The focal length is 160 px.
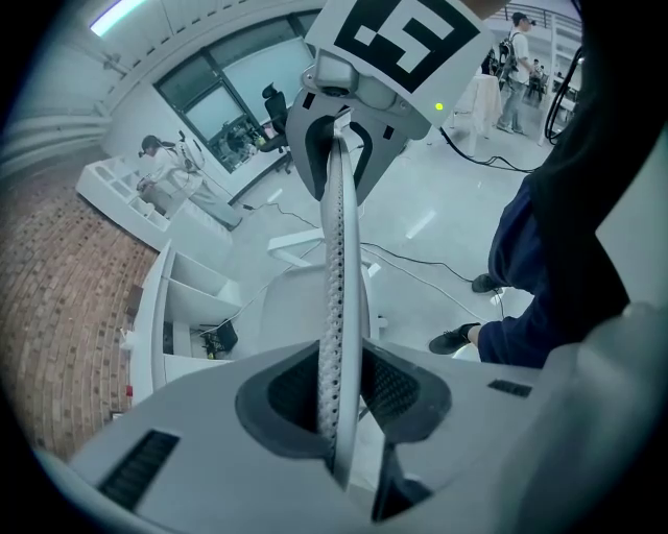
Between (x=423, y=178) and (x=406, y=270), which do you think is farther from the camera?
(x=423, y=178)

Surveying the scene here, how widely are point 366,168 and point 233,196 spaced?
3080mm

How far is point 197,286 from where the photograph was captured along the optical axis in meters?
1.14

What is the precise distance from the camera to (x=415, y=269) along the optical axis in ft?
2.89

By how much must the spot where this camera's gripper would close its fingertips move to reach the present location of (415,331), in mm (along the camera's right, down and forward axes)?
(408, 299, 625)

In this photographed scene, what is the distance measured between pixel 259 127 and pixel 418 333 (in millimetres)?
3473

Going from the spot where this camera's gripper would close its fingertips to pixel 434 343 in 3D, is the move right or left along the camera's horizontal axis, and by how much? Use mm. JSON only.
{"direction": "right", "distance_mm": 474}

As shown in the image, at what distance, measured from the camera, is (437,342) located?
643 millimetres

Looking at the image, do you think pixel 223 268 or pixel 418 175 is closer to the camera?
pixel 418 175

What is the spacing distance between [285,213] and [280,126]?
138.2 centimetres

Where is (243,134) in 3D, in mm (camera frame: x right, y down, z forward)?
(-1573, -2217, 1993)

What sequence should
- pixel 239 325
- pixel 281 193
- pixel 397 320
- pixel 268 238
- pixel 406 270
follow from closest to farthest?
1. pixel 397 320
2. pixel 406 270
3. pixel 239 325
4. pixel 268 238
5. pixel 281 193

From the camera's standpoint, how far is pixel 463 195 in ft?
3.19

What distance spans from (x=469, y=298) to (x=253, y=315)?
1.48 m

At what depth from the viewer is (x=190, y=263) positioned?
1.00 metres

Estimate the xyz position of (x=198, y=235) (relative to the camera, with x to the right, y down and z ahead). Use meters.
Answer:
(-1.503, -0.315, 1.390)

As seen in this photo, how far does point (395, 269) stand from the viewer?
3.042ft

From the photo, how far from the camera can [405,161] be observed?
1.37 m

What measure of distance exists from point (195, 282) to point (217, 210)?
1.03m

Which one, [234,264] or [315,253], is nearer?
[315,253]

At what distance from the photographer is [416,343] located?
70.3 centimetres

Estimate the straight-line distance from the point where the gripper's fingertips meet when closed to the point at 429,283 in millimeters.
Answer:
883

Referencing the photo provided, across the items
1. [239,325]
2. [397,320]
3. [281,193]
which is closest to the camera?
[397,320]

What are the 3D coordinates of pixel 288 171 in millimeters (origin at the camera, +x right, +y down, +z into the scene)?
(-714, -1390, 2116)

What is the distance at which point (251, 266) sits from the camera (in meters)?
1.42

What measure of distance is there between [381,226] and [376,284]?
43.9 centimetres

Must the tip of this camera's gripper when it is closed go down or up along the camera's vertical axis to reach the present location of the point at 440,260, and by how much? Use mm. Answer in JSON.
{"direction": "up", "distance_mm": 76}
